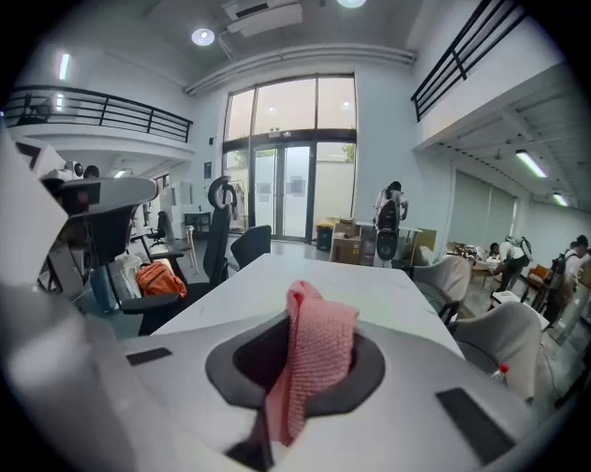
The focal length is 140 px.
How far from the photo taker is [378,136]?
2365 millimetres

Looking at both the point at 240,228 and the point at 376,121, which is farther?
the point at 240,228

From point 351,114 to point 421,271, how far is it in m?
3.593

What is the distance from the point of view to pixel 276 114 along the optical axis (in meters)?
2.997

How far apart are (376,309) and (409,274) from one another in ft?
2.932

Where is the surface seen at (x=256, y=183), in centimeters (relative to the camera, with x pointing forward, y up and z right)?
(350.7, 137.9, -102.4)

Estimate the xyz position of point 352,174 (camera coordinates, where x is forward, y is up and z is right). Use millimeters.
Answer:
(2946, 1402, 1290)

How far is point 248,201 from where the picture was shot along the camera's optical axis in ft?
11.706

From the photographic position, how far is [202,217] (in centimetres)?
364.3

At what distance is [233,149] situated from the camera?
339.8 cm

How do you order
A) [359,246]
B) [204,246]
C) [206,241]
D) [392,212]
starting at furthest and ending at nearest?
[206,241] > [204,246] > [359,246] > [392,212]

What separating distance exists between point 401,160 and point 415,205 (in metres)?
1.007

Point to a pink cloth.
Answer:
[311,357]

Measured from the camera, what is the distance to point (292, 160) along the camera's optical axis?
321.2 centimetres

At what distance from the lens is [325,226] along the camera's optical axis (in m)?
3.002

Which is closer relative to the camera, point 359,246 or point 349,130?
point 359,246

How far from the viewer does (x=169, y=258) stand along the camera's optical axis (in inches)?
31.37

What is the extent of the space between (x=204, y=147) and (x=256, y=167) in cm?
177.1
